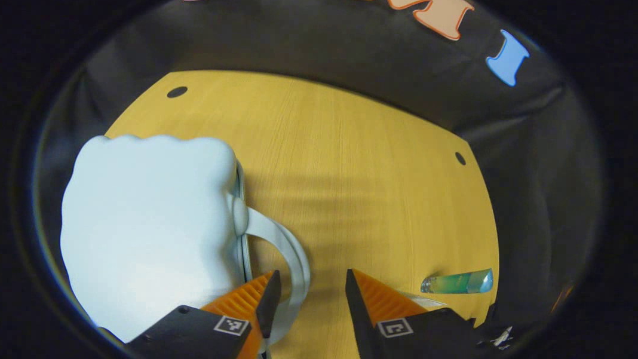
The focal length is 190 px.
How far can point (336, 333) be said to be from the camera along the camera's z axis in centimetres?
17.6

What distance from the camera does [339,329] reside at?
17.9cm

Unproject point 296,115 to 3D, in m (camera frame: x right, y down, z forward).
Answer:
(-0.044, -0.144, 0.357)

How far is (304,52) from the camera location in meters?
0.358

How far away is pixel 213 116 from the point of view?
30.5 cm

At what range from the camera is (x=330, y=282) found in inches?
8.46

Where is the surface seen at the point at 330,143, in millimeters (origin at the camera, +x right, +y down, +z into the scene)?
(20, -75, 340)

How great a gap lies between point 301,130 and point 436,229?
33.2cm

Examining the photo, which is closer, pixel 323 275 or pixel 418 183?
pixel 323 275

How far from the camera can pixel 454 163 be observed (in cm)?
43.6

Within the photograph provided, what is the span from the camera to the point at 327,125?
364mm

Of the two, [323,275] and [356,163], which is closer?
[323,275]

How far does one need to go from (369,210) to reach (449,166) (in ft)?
1.022

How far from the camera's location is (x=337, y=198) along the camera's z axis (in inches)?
11.24

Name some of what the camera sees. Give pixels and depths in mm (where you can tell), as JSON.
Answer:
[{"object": "wooden table", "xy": [366, 173], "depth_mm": 325}, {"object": "pale blue suitcase", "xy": [151, 228]}]

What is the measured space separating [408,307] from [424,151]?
431 mm

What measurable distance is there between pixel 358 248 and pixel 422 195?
18.8cm
